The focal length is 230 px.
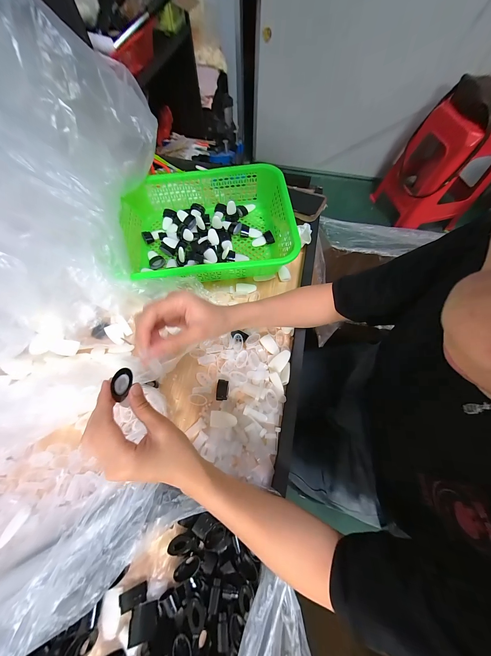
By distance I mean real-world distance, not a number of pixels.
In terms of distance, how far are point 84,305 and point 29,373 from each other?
13.4 centimetres

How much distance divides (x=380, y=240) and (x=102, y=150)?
69.2 cm

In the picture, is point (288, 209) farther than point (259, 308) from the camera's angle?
Yes

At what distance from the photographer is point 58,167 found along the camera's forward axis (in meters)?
0.312

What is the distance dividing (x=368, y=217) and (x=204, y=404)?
4.654 feet

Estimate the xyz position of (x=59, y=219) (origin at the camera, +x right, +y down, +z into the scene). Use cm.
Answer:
(-30.8, -17.9, 37.4)

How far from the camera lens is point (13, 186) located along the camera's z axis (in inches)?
14.24

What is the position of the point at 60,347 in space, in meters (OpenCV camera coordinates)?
(-0.298, 0.031, 0.363)

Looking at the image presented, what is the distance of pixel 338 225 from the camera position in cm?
64.6

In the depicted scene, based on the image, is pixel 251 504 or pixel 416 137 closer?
pixel 251 504

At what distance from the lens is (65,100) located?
1.191 feet

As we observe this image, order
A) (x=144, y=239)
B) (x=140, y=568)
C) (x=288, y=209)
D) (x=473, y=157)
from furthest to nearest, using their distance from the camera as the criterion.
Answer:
(x=473, y=157) > (x=144, y=239) > (x=288, y=209) > (x=140, y=568)

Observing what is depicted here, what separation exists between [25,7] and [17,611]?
0.720 meters

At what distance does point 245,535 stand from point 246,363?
228mm

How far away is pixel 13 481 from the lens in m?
0.335

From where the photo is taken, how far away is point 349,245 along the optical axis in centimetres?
62.8

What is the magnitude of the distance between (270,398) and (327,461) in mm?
186

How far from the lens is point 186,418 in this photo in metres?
0.376

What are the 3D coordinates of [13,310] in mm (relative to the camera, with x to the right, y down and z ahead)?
(-333, -25, 324)

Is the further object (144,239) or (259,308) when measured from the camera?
(144,239)

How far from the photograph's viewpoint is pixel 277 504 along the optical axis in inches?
11.08

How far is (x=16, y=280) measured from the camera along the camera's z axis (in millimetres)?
295

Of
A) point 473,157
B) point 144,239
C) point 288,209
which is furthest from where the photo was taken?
point 473,157
